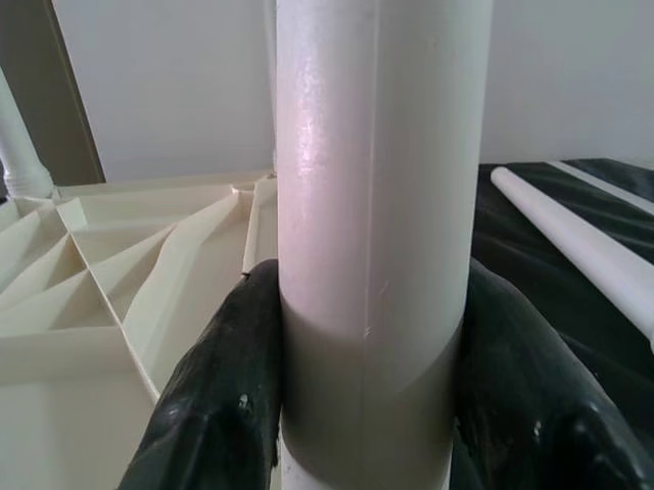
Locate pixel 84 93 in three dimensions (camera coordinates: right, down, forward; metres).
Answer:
(-0.344, -0.206, 0.590)

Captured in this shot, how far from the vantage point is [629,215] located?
1.383 ft

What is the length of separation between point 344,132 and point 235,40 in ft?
1.850

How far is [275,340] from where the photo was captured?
68 millimetres

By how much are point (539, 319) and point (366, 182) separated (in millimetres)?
34

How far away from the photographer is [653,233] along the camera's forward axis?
1.252 ft

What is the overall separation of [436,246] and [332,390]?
2.9cm

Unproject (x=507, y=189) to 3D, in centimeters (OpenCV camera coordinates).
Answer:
(20.5, -5.5, 47.0)

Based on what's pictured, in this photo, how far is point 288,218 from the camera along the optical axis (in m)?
0.070

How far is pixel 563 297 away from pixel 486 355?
0.274 meters

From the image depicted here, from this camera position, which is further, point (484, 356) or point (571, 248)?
point (571, 248)

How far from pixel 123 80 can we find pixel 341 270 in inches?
24.86

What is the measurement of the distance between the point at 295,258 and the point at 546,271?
1.033 feet

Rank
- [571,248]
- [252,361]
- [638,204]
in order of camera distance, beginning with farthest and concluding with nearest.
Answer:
[638,204]
[571,248]
[252,361]

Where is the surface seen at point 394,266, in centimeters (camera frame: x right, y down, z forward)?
(1.0, 0.4, 6.3)

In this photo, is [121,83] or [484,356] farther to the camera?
[121,83]

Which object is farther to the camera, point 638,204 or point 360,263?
point 638,204

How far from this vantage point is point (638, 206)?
1.472 ft

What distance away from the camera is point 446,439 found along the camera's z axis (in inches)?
2.91

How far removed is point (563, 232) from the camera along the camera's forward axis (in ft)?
1.104

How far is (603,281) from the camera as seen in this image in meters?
0.273

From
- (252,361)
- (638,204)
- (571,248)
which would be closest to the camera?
(252,361)

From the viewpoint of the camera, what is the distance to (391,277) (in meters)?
0.063
